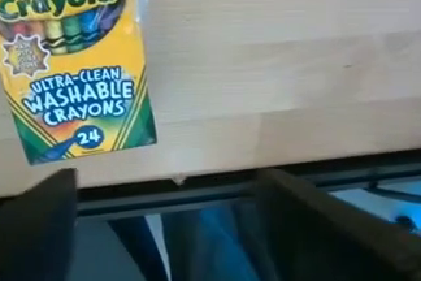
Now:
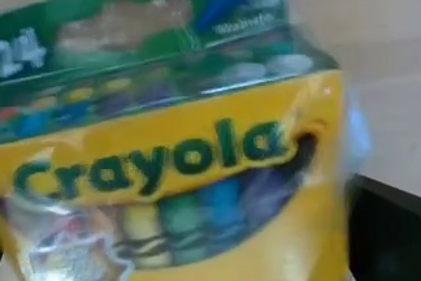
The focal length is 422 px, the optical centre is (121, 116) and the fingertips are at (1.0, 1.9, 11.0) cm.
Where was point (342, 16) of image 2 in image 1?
out of view
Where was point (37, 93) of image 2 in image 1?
out of view
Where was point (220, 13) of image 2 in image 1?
out of view
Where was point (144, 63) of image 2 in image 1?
out of view
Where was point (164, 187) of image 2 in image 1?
[64, 12]
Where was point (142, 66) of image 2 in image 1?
out of view
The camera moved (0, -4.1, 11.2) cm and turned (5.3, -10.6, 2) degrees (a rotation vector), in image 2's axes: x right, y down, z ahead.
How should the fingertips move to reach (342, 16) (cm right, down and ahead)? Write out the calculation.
Match in image 1: out of view, so can't triangulate
Estimated depth ≈ 9.5 cm
Right of the camera = (x − centre x) × depth ÷ focal length = (342 − 121) × 9.5 ÷ 422 = 5.0 cm
Down from the camera = (y − centre y) × depth ÷ focal length = (16 − 116) × 9.5 ÷ 422 = -2.3 cm
From the fingertips = (right, down, depth) − fingertips = (5.0, -2.3, 9.5) − (1.0, 1.9, 11.0) = (4.0, -4.2, -1.5) cm
Between the fingers? no
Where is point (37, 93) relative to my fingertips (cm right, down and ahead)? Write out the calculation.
Match in image 1: out of view, so can't triangulate
Estimated depth ≈ 9.4 cm
Right of the camera = (x − centre x) × depth ÷ focal length = (37 − 121) × 9.4 ÷ 422 = -1.9 cm
Down from the camera = (y − centre y) × depth ÷ focal length = (93 − 116) × 9.4 ÷ 422 = -0.5 cm
From the fingertips = (right, down, depth) − fingertips = (-1.9, -0.5, 9.4) − (1.0, 1.9, 11.0) = (-2.9, -2.4, -1.6) cm
Between the fingers? no
